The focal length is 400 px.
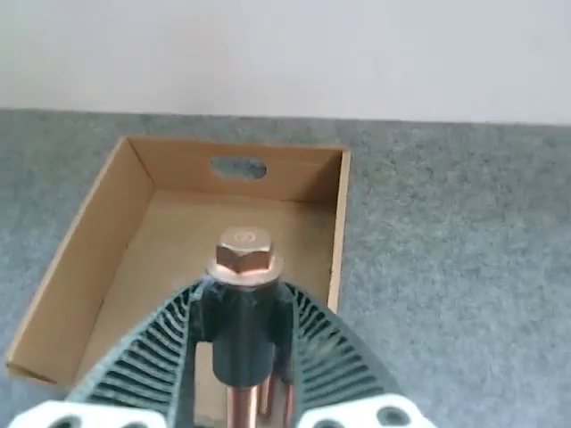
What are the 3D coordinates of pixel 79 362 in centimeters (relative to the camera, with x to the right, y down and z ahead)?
(-14.2, 10.8, 28.6)

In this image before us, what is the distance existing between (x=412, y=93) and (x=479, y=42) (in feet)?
0.216

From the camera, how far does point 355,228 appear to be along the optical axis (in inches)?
13.11

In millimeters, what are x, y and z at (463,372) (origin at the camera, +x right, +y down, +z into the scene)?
(119, 106, 265)

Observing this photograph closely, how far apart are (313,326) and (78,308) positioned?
0.790ft

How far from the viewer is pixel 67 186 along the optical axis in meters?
0.383

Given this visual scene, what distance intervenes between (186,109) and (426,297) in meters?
0.289

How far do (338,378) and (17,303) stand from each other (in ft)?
1.056

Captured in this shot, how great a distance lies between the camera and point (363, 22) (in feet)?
1.029

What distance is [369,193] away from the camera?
351mm

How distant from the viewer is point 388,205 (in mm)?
342

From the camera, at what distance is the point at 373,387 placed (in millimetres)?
83

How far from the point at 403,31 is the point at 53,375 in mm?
349

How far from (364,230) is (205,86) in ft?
0.665

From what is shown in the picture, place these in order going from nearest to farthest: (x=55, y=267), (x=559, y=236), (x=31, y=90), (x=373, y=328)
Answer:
(x=55, y=267)
(x=373, y=328)
(x=559, y=236)
(x=31, y=90)

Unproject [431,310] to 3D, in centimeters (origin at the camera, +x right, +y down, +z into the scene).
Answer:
(10.7, 7.2, 29.0)

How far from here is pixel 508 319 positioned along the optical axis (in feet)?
0.924

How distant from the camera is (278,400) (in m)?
0.266

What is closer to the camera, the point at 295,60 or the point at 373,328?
the point at 373,328

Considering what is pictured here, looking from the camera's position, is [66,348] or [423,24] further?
[423,24]

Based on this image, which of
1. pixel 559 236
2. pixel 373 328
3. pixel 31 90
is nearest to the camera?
pixel 373 328

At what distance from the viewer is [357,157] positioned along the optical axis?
375 mm

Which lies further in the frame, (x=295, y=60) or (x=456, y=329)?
(x=295, y=60)
